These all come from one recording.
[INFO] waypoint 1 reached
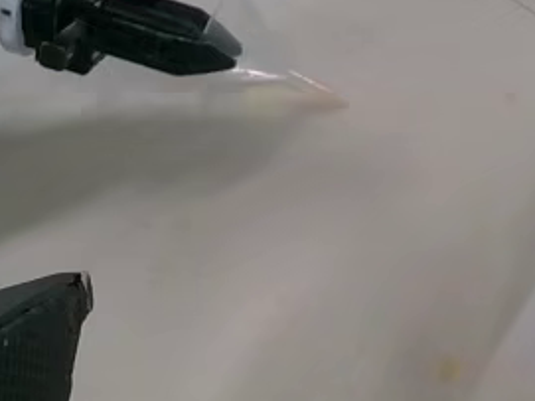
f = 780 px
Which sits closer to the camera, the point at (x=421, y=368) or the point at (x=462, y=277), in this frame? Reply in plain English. The point at (x=421, y=368) is closer.
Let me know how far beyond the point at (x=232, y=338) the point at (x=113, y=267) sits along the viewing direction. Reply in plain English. Something like 4.5 cm.
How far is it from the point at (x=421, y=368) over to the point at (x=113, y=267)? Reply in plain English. I get 14.2 cm.
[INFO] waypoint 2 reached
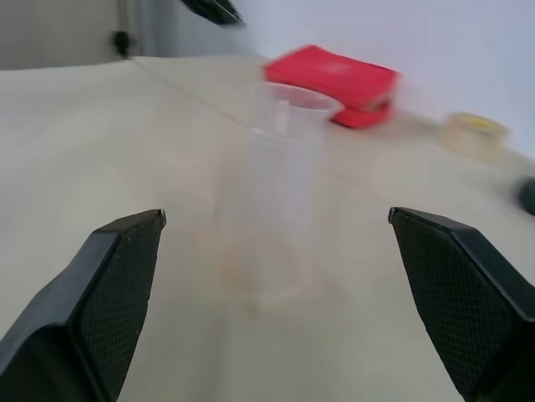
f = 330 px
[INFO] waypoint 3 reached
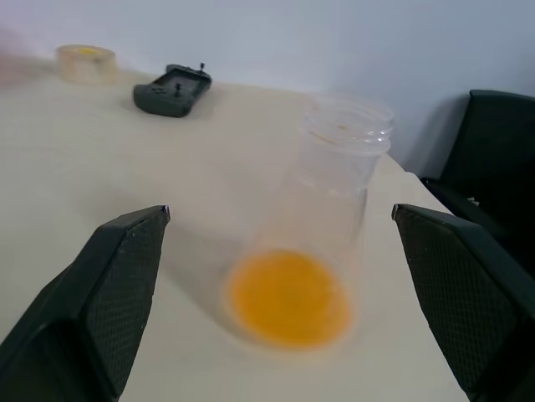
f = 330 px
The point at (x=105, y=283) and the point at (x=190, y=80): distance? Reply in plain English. Roughly 68.4 cm in a straight line.
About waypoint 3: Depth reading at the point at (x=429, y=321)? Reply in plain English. About 8.0 cm from the camera.
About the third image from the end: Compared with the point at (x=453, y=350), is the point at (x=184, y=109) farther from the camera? Yes
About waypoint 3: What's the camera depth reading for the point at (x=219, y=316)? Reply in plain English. Depth: 24.9 cm.
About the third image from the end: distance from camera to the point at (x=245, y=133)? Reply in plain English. Around 43.1 cm.
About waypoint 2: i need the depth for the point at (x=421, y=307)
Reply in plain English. Around 8.2 cm.
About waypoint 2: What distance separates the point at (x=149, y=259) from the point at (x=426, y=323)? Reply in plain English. Somewhere around 7.2 cm.
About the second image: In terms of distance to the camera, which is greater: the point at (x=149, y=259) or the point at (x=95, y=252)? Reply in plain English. The point at (x=149, y=259), I'd say.
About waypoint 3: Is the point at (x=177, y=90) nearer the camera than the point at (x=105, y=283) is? No
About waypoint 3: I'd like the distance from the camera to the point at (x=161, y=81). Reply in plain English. Estimated at 62.6 cm.
